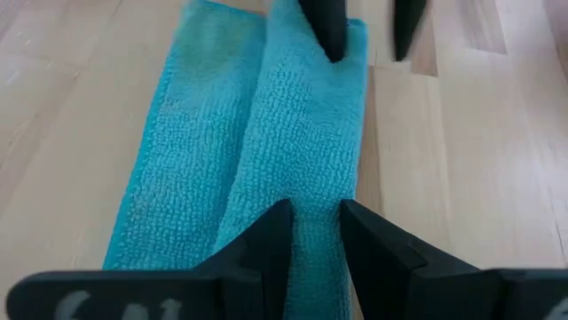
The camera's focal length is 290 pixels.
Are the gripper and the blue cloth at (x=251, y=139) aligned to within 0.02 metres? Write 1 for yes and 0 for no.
0
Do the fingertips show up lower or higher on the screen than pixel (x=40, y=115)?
Lower.
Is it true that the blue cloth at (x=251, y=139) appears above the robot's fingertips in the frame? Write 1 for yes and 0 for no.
1.
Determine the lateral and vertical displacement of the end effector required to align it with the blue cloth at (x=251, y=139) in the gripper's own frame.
0.025 metres to the left, 0.022 metres up.
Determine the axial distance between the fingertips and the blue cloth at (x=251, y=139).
0.024 metres.
